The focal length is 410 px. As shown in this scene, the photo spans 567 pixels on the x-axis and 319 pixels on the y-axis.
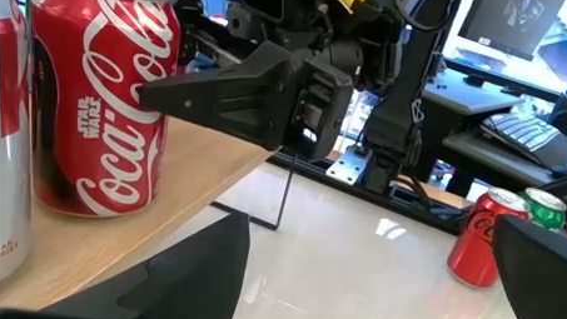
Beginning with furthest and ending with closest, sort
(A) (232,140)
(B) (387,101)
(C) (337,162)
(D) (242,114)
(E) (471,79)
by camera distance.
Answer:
(E) (471,79)
(C) (337,162)
(B) (387,101)
(A) (232,140)
(D) (242,114)

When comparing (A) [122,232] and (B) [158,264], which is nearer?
(B) [158,264]

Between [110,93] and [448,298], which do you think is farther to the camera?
[448,298]

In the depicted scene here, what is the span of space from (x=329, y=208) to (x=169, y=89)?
44.6 centimetres

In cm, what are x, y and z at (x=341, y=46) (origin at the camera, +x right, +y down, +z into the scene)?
(4.4, -8.5, 30.6)

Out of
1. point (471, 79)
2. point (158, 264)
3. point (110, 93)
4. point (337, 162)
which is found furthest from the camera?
point (471, 79)

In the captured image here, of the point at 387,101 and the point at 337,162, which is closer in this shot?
the point at 387,101

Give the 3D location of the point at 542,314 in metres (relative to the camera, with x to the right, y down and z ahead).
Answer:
(0.053, 0.032, 0.078)

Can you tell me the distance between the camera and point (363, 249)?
1.732ft

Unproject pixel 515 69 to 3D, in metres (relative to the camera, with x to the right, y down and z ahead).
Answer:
(1.815, -0.708, 3.015)

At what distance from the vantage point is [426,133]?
0.911 meters

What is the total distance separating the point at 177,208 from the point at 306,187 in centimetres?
40.8

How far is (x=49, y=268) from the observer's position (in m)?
0.192

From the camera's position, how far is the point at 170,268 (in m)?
0.076

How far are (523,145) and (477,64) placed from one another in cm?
244.2

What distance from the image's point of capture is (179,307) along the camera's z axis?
0.072 meters

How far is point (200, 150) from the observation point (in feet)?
1.104

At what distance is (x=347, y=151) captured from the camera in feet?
2.513

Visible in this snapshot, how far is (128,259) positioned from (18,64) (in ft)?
0.351

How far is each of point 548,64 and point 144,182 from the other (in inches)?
138.58

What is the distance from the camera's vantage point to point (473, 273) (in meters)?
0.494

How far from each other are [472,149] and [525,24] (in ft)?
1.173

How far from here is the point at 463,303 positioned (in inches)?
18.58
